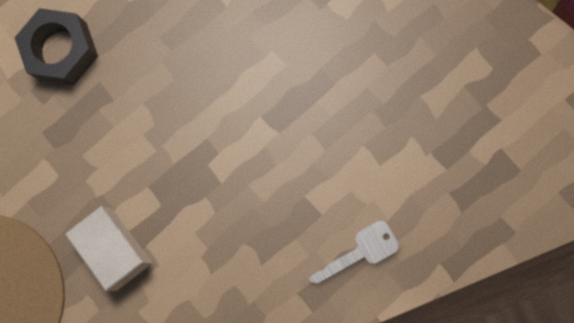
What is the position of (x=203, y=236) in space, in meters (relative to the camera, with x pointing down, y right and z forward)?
(0.043, -0.047, 0.544)

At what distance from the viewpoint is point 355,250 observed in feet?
1.747

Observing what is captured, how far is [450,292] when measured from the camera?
52.8 centimetres

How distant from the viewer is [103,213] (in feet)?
1.729

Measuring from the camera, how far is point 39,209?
1.821 ft

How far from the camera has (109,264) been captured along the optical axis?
523 millimetres

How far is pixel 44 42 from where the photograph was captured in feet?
1.859

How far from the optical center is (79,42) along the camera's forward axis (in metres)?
0.544

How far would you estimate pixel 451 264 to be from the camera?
53.0 centimetres

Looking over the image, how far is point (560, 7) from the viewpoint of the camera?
0.526 m
